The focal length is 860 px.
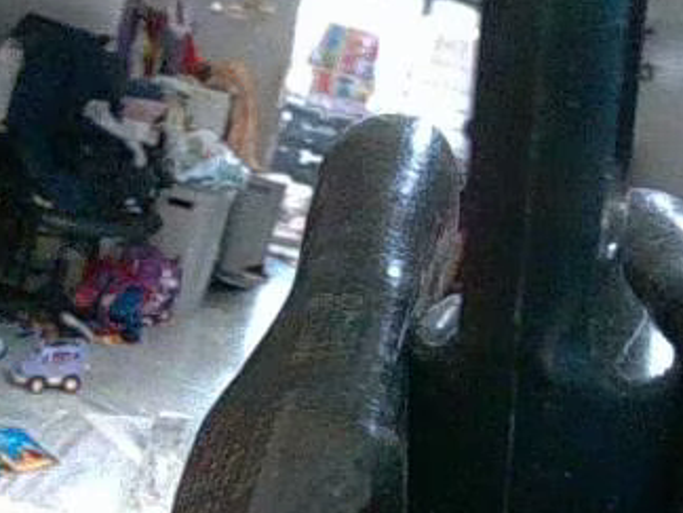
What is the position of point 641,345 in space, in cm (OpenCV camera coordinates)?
(2.2, 0.7, 6.2)

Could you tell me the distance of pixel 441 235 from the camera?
0.257 ft

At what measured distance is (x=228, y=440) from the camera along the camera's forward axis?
0.209 feet

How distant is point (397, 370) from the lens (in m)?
0.06

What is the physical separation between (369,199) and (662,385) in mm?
30

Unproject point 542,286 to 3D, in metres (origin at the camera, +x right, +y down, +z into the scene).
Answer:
(0.014, 0.002, 0.059)

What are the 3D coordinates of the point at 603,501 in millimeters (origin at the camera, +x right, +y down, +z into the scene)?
(19, 18, 62)

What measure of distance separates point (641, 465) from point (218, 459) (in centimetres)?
3.0

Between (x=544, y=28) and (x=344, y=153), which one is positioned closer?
(x=544, y=28)

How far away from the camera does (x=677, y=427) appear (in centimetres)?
6.4

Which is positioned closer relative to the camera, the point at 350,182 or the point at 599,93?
the point at 599,93

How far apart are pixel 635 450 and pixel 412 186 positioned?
0.03 metres

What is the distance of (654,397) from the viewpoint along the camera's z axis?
0.201ft

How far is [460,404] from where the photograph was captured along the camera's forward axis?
2.51 inches

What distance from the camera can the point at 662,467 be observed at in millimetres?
63

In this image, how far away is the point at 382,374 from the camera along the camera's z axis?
6.3 cm

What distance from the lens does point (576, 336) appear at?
0.197ft

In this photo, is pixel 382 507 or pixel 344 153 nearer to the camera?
pixel 382 507

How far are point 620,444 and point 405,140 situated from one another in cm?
3.9

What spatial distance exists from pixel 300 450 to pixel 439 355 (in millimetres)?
13
